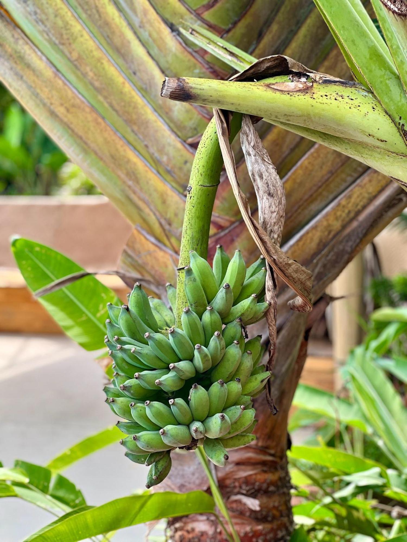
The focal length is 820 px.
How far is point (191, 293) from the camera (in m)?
1.53
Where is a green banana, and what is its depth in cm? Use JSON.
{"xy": [194, 292], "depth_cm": 152.7}
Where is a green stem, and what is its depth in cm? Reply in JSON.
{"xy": [200, 202], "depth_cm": 155.9}
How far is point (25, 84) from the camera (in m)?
2.29
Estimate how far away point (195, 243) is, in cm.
157.1
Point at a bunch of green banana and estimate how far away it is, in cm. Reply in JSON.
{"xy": [188, 364], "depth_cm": 151.3}
